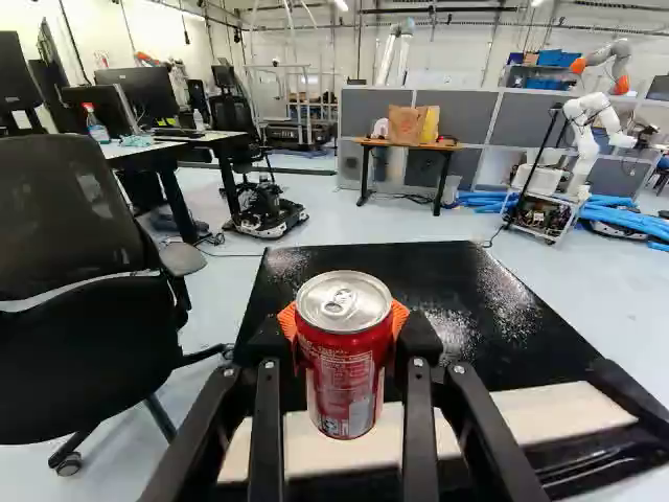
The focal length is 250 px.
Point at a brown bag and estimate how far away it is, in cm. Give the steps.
Location: (405, 119)
Endpoints: (389, 124), (423, 126)
Apparent span = sqrt((423 - 389)**2 + (126 - 124)**2) = 34 px
Real span ~ 29.9 cm
Depth = focal length * real span / apparent span = 250 * 29.9 / 34 = 219.9 cm
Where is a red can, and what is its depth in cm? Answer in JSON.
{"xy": [342, 305], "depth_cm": 13.4}
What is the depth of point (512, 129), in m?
2.624
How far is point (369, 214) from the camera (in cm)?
274.7
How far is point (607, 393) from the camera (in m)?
0.265
